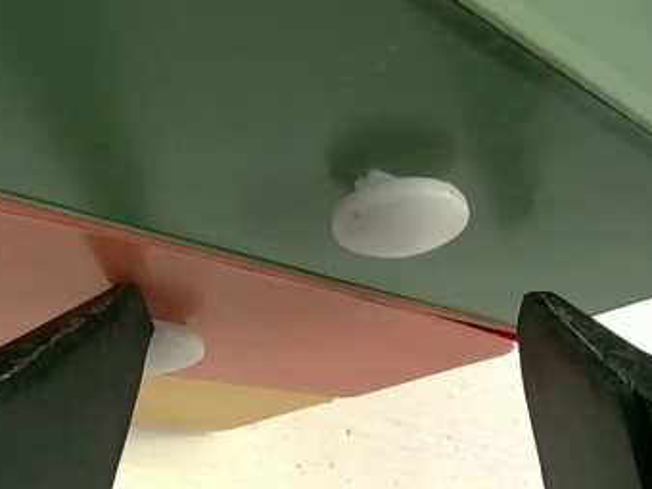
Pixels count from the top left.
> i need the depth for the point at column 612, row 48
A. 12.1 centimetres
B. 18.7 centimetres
A. 12.1 centimetres
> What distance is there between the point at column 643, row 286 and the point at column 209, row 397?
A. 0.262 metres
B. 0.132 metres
B. 0.132 metres
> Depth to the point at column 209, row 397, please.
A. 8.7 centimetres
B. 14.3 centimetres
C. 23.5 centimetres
C. 23.5 centimetres
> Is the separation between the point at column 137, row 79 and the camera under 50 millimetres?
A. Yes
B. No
B. No
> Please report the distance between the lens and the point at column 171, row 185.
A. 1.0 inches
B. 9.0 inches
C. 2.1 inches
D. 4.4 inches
D. 4.4 inches
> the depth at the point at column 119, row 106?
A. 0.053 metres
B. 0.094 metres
B. 0.094 metres
